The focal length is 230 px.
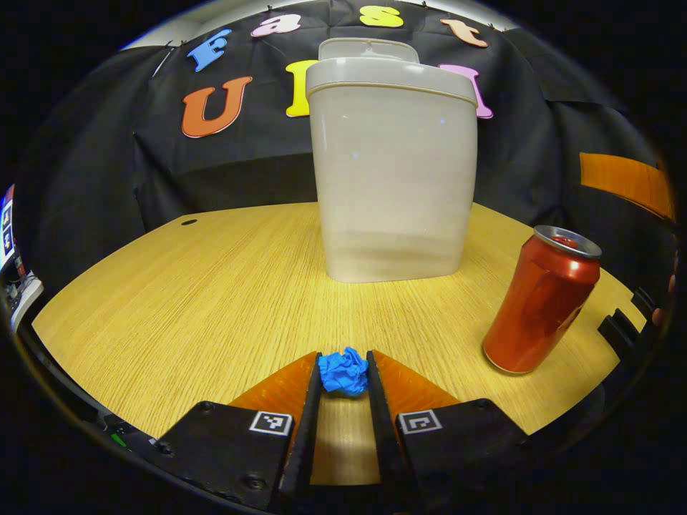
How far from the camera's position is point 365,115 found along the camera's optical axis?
0.183m

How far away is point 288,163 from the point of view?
25.55 inches

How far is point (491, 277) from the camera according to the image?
270 millimetres

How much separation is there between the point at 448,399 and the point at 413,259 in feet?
0.681

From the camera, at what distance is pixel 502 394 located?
11.6cm

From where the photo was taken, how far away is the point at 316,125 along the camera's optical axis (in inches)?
7.83

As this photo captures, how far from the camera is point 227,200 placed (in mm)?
707

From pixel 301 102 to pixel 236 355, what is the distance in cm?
78.5

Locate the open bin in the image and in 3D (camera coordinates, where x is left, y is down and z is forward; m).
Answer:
[393, 179], at (-0.052, -0.091, 0.220)

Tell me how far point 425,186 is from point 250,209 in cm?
62.4

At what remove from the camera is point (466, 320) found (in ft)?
0.668

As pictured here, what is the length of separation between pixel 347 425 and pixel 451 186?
0.896 feet

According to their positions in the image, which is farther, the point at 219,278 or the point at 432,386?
the point at 219,278

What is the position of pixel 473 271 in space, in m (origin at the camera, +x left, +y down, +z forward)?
(-0.187, 0.022, 0.290)

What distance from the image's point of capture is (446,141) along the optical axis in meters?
0.197

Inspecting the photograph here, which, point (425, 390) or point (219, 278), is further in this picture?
point (219, 278)

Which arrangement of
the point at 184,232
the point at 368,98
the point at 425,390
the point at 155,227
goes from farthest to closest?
the point at 155,227, the point at 184,232, the point at 368,98, the point at 425,390

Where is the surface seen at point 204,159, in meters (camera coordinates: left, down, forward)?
(0.487, -0.393, 0.620)
